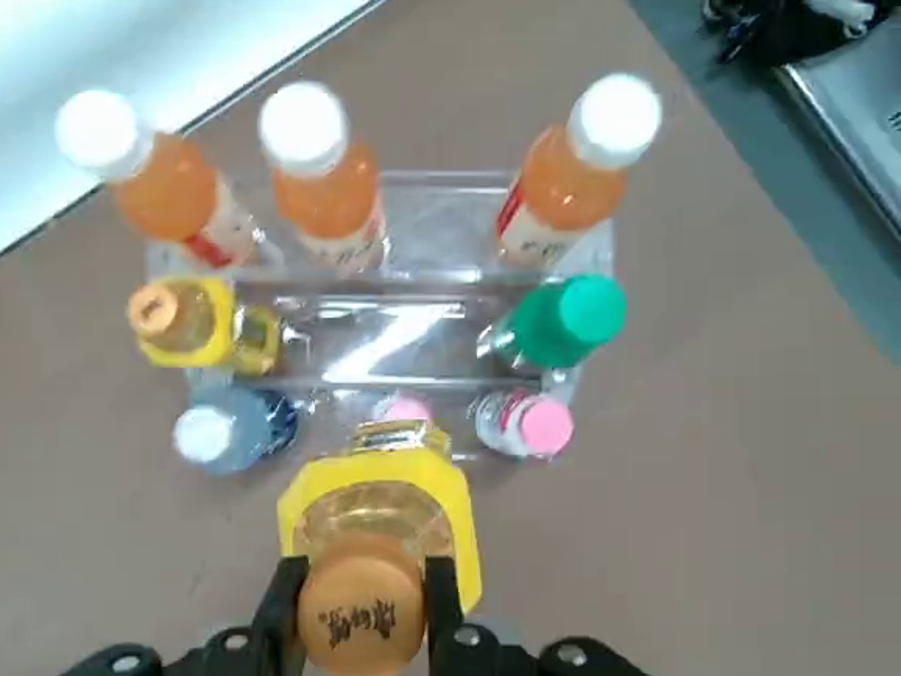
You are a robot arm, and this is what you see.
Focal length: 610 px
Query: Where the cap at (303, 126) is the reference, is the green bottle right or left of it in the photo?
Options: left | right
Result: right
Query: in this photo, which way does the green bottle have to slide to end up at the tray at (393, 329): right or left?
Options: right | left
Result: left
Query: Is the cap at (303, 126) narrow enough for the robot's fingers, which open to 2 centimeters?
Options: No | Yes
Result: No
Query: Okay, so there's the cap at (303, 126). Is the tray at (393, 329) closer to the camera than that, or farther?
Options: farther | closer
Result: farther
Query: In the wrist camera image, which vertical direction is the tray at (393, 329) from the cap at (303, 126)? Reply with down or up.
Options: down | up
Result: down
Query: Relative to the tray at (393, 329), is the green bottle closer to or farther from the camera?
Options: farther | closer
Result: closer
